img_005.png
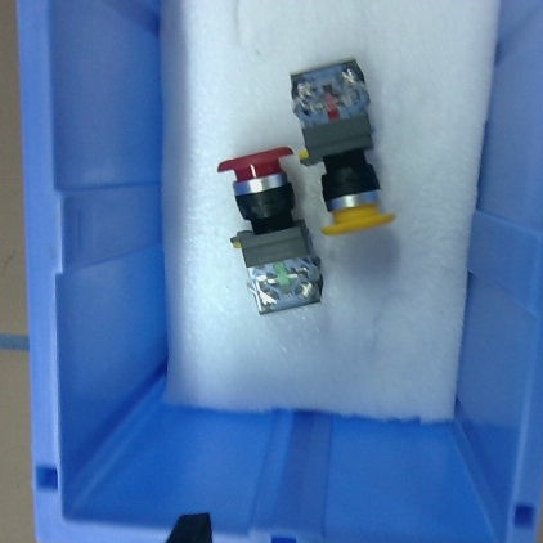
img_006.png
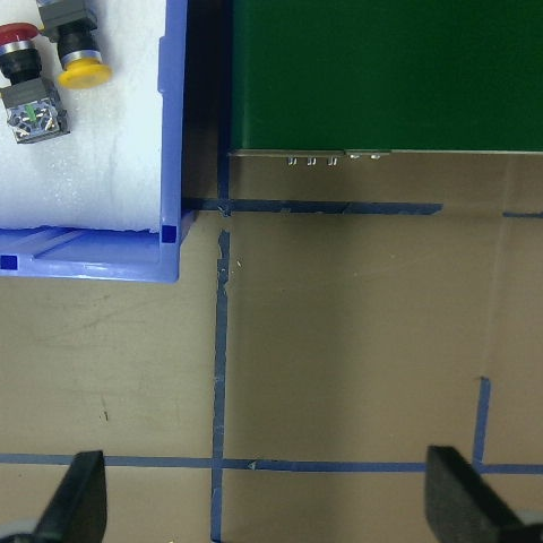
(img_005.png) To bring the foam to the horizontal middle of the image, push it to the left.
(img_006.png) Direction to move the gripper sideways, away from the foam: right.
